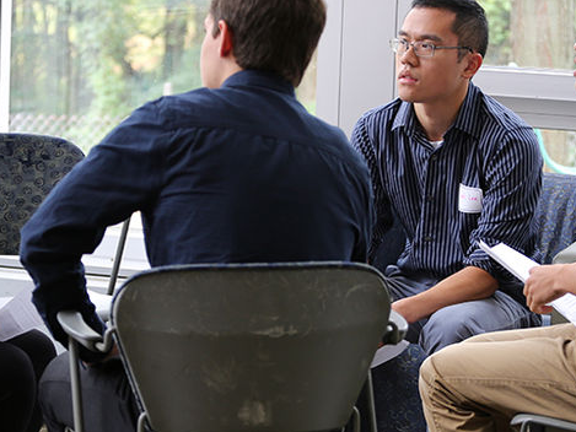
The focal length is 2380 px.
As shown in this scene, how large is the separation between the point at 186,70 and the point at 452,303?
3008 mm

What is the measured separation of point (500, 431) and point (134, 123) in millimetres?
1619

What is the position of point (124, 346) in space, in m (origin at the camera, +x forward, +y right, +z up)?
(3.36, -0.23, -0.18)

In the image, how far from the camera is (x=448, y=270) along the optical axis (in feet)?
19.8

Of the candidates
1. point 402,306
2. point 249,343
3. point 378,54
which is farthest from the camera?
point 378,54

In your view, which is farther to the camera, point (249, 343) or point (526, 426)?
point (526, 426)

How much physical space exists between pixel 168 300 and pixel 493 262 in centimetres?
253

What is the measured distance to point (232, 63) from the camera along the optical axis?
12.5 feet

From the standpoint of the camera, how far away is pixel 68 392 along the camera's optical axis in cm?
398

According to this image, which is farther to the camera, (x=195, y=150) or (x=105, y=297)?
(x=105, y=297)

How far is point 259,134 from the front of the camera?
363cm

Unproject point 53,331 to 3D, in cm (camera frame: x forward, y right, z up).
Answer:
(392, -39, -19)

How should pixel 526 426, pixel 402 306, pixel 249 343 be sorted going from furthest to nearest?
pixel 402 306 > pixel 526 426 > pixel 249 343

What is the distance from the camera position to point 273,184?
3.60m

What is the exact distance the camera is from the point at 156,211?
367cm

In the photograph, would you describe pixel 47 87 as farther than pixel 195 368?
Yes

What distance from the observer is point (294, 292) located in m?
3.30

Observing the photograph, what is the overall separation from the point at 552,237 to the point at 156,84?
2.47 meters

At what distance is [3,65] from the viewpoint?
29.4 feet

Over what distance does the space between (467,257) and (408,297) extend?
0.18 metres

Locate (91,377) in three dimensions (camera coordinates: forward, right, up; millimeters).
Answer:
(3909, -323, -266)

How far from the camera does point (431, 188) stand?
6044 millimetres

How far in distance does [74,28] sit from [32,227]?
516cm
